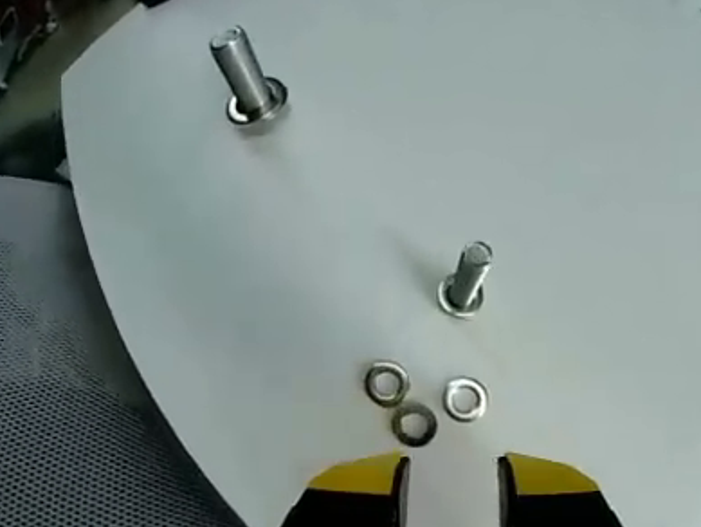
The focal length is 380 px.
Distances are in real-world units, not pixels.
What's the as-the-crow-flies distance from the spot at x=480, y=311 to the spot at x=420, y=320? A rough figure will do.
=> 27 mm.
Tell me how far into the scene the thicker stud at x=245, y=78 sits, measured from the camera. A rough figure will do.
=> 179 mm.
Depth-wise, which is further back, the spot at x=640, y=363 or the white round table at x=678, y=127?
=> The white round table at x=678, y=127.
